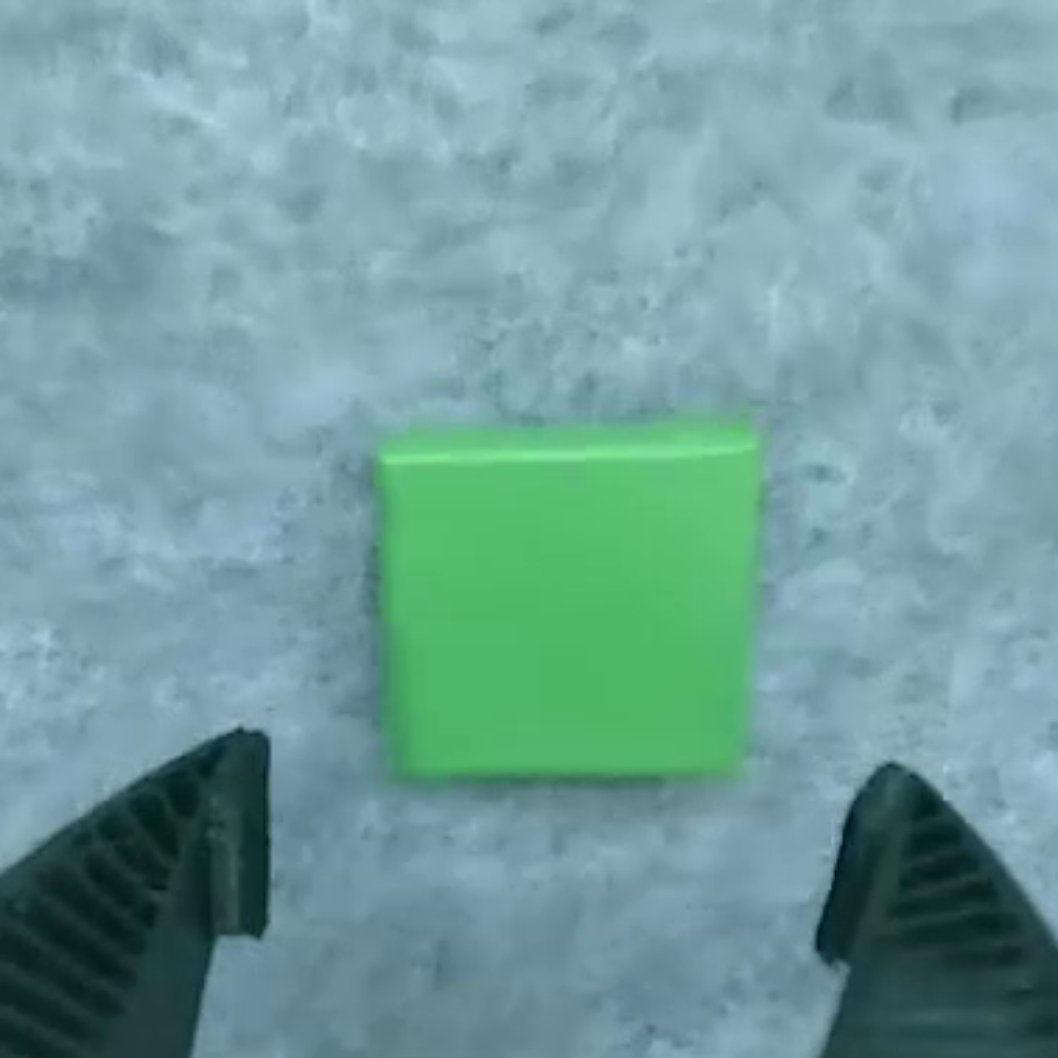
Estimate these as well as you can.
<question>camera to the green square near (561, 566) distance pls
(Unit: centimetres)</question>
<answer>11.7 centimetres.</answer>
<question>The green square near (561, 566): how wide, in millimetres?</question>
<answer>35 millimetres.</answer>
